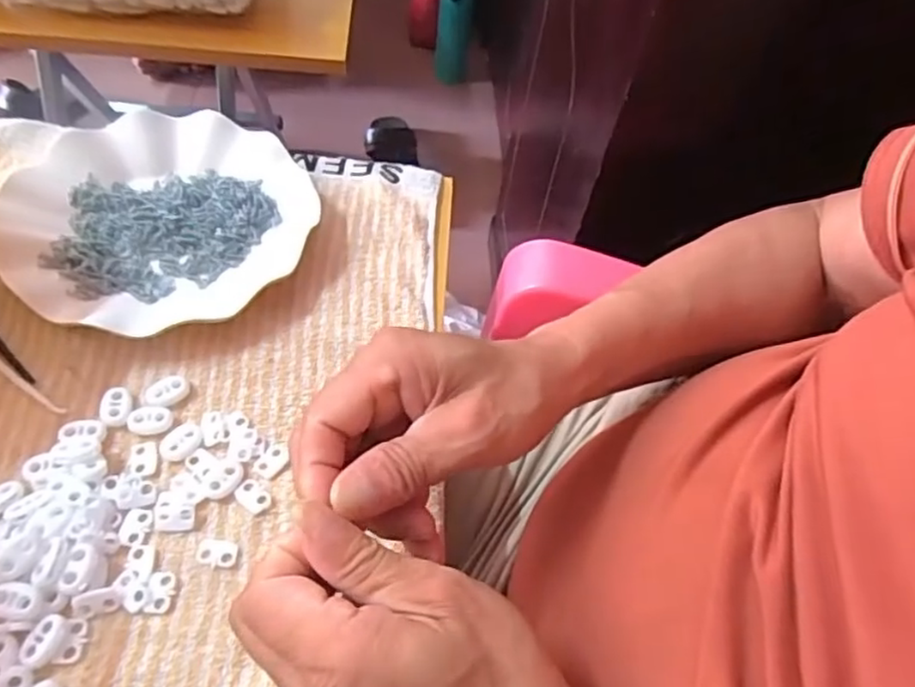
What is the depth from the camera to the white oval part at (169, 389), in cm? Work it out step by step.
Edge pixels: (146, 404), (187, 379)
True size across the line of sight ~ 2.6 cm
Size in pixels = sqrt((187 - 146)**2 + (404 - 379)**2) = 48 px
Focal length ~ 670 px
Depth = focal length * true size / size in pixels = 670 * 2.6 / 48 = 36.3 cm
